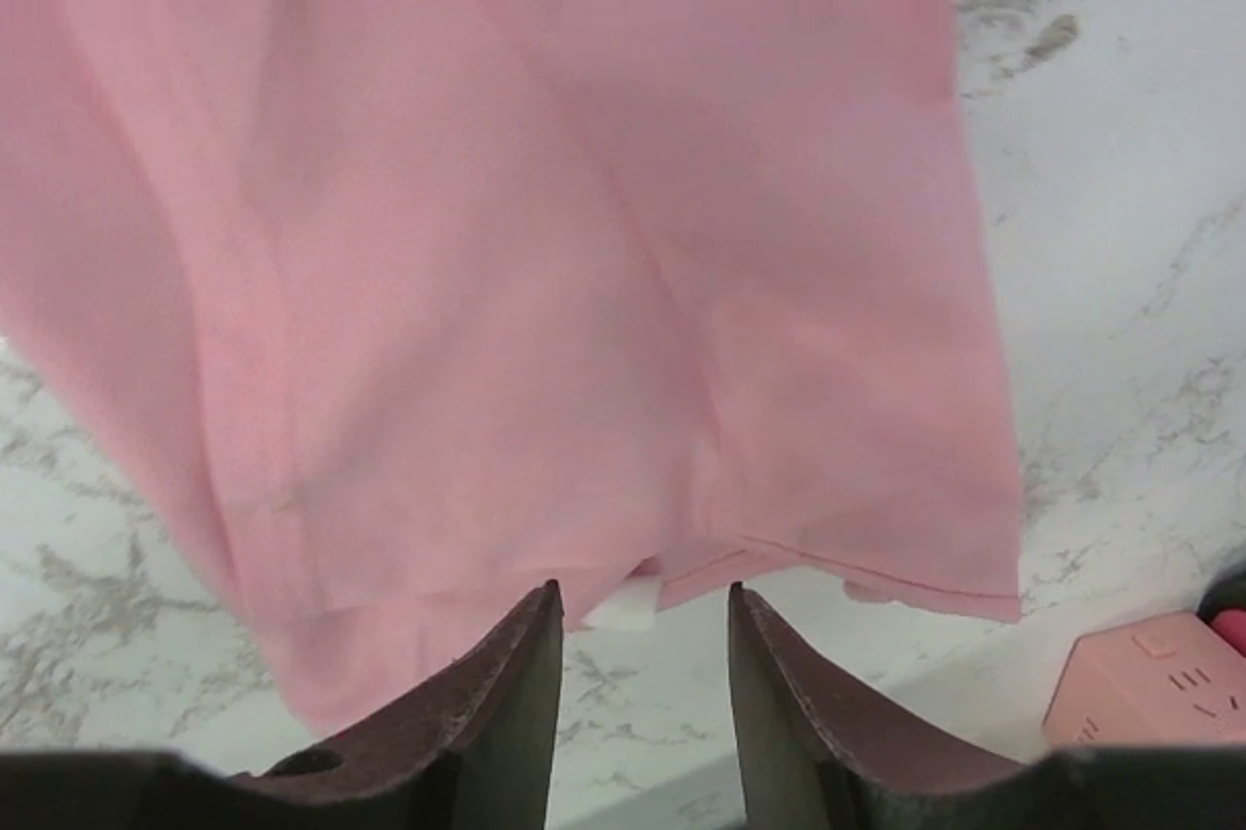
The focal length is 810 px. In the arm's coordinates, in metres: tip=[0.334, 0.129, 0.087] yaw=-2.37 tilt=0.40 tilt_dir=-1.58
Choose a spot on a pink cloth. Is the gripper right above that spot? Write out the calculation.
Pink cloth: pixel (448, 307)
Spot straight below the gripper: (569, 438)
Error right in the image ≈ -0.024 m
Error up in the image ≈ 0.036 m
Image right, in the arm's axes = (cos(yaw), sin(yaw)) = (cos(-2.37), sin(-2.37)) = (-0.717, -0.697)
Image up, in the arm's axes = (-sin(yaw), cos(yaw)) = (0.697, -0.717)
Move = error right × image right + error up × image up = -0.024 × (-0.717, -0.697) + 0.036 × (0.697, -0.717) = (0.042, -0.009) m
Target = tip + move = (0.334, 0.129) + (0.042, -0.009) = (0.376, 0.120) m
Length of the move = √(0.042² + (-0.009)²) = 0.043 m
Lined up (within 0.02 m)? 0.043 ≥ 0.02, so no
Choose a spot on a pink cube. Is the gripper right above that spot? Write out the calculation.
Pink cube: pixel (1156, 678)
Spot straight below the gripper: (569, 438)
Error right in the image ≈ 0.224 m
Error up in the image ≈ -0.136 m
Image right, in the arm's axes = (cos(yaw), sin(yaw)) = (cos(-2.37), sin(-2.37)) = (-0.717, -0.697)
Image up, in the arm's axes = (-sin(yaw), cos(yaw)) = (0.697, -0.717)
Move = error right × image right + error up × image up = 0.224 × (-0.717, -0.697) + (-0.136) × (0.697, -0.717) = (-0.255, -0.059) m
Target = tip + move = (0.334, 0.129) + (-0.255, -0.059) = (0.079, 0.070) m
Length of the move = √((-0.255)² + (-0.059)²) = 0.262 m
Lined up (within 0.02 m)? 0.262 ≥ 0.02, so no
